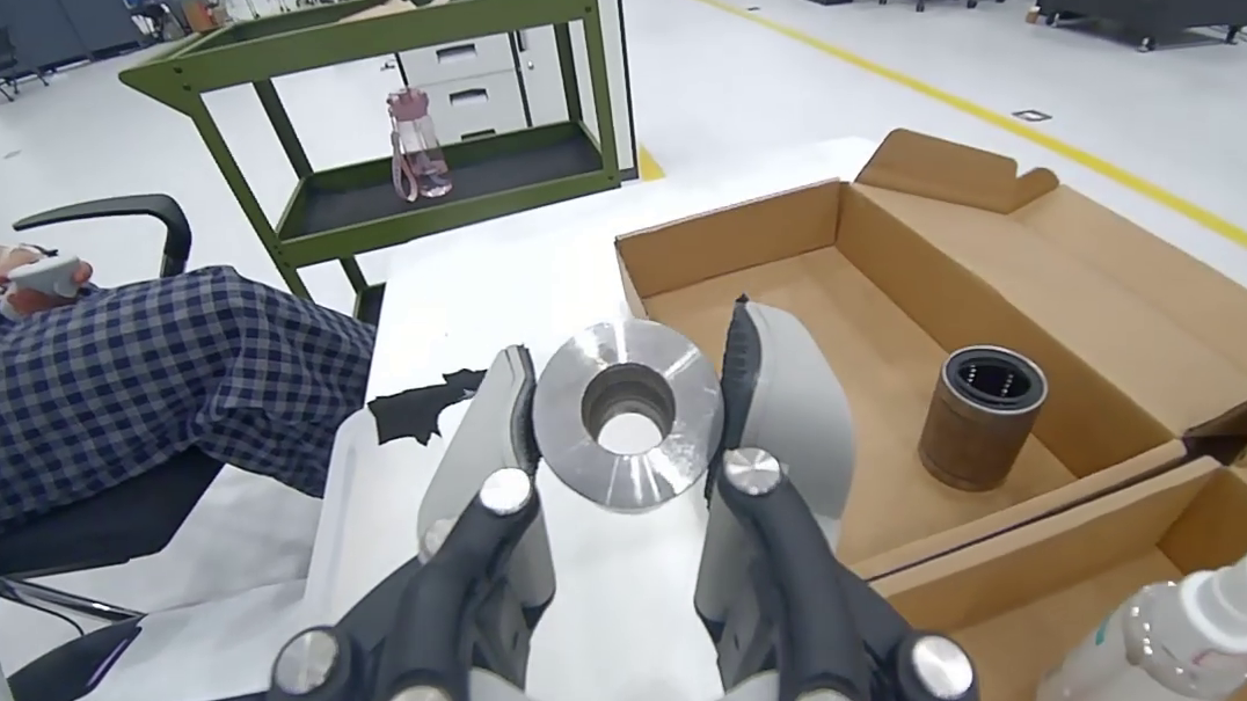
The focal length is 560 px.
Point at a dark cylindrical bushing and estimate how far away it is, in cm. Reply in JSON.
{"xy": [977, 420], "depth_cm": 28.4}
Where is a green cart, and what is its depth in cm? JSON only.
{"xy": [389, 34], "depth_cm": 79.8}
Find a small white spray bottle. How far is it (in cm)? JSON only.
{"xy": [1165, 656], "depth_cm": 16.3}
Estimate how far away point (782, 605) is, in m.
0.072
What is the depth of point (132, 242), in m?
2.096
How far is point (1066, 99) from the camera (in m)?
2.265
